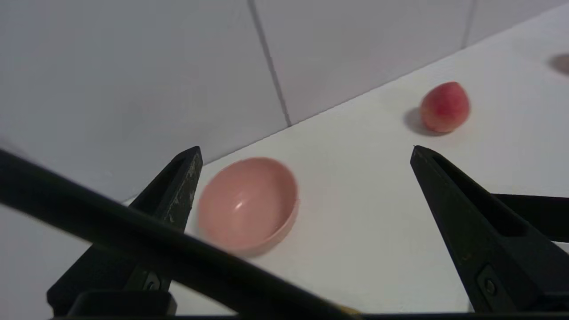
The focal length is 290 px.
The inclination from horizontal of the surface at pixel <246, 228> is 4°.
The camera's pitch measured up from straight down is 43°.
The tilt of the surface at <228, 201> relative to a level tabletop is 56°.
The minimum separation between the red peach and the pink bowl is 23 centimetres.
